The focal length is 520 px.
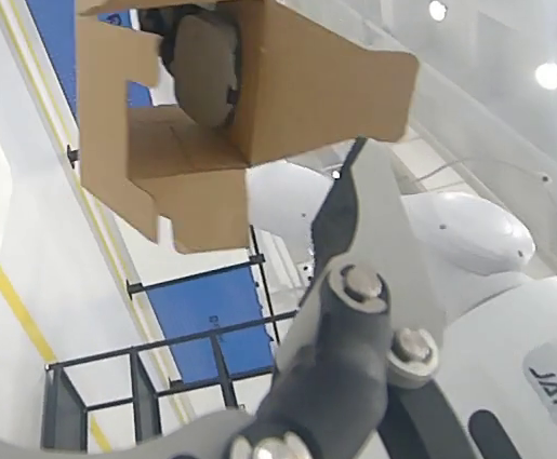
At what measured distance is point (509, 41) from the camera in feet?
15.81

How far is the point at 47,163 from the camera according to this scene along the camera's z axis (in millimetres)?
2879

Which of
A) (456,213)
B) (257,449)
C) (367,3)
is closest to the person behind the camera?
(257,449)

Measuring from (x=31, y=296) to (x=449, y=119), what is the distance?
4723 millimetres

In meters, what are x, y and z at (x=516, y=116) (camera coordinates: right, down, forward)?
(1.988, -0.999, 5.192)

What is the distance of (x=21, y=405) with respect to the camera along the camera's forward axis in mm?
1871

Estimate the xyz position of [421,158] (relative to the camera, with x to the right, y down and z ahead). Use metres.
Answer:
(1.419, -0.755, 6.045)

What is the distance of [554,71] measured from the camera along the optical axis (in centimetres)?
463.1

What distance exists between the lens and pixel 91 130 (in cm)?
21.9

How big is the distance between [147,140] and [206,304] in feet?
13.20

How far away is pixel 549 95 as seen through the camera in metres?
4.78

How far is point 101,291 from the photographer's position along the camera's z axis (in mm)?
3371

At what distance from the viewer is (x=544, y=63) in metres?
4.66

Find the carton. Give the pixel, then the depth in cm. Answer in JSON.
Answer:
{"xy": [286, 76], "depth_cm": 22.3}

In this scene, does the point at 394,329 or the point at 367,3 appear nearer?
the point at 394,329

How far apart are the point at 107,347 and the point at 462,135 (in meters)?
4.08

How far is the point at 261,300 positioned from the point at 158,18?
410.4cm

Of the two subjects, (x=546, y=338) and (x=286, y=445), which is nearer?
(x=286, y=445)
